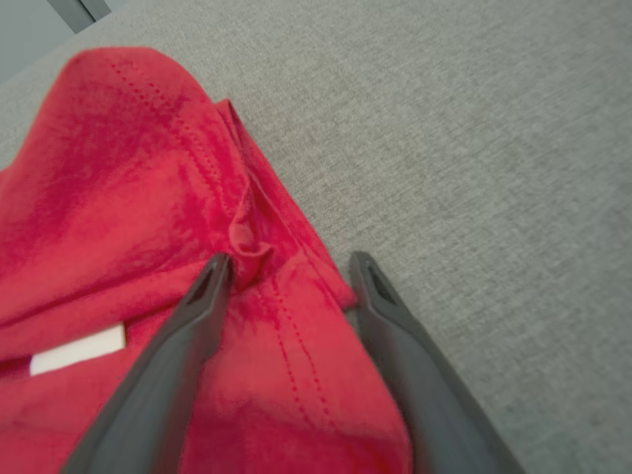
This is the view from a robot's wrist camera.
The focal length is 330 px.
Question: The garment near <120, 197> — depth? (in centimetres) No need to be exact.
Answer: 11cm.

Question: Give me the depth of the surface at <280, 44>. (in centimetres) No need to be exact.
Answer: 15cm.

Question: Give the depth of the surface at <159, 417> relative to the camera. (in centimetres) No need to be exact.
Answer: 6cm.

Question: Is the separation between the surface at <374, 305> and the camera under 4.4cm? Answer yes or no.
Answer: No.

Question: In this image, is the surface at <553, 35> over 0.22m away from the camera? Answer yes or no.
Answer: No.

